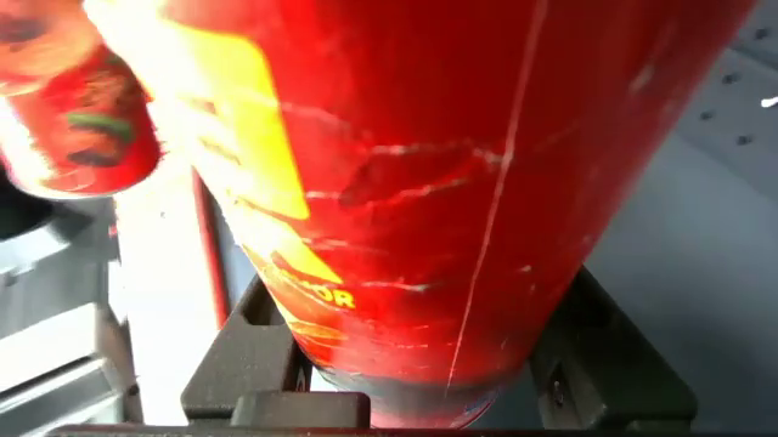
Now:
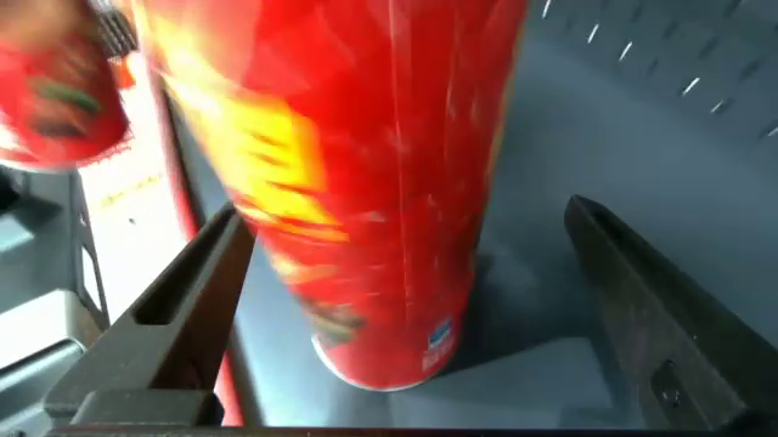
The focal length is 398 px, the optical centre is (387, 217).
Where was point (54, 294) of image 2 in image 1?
[83, 309]
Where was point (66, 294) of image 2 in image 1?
[96, 310]
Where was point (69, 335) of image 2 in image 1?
[95, 350]
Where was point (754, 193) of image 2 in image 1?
out of view
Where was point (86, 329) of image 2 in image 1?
[110, 346]
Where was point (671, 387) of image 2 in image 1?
on the gripper
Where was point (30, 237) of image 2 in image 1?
[60, 247]
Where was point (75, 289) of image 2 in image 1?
[101, 303]
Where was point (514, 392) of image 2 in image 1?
out of view
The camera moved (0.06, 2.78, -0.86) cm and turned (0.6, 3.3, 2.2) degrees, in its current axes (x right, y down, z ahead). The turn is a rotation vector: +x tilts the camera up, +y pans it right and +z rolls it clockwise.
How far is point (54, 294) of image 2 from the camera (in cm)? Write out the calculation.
Match in image 1: (83, 309)
Lens distortion: small
With the camera's turn undone = (83, 309) rotated by (-0.6, -3.3, -2.2) degrees = (48, 331)
Parallax in y = 331 − 294 = 37 px
Pixels from centre = 331 − 217 = 114 px
Depth = (focal length × move down − pixels from centre × move ahead) / parallax = (398 × 2.78 − 114 × (-0.86)) / 37 = (1106.44 − (-98.04)) / 37 = 1204.48 / 37 = 32.6 cm
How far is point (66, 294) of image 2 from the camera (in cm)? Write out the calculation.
Match in image 1: (96, 310)
Lens distortion: small
With the camera's turn undone = (96, 310) rotated by (-0.6, -3.3, -2.2) degrees = (63, 331)
Parallax in y = 331 − 294 = 37 px
Pixels from centre = 331 − 217 = 114 px
Depth = (focal length × move down − pixels from centre × move ahead) / parallax = (398 × 2.78 − 114 × (-0.86)) / 37 = (1106.44 − (-98.04)) / 37 = 1204.48 / 37 = 32.6 cm
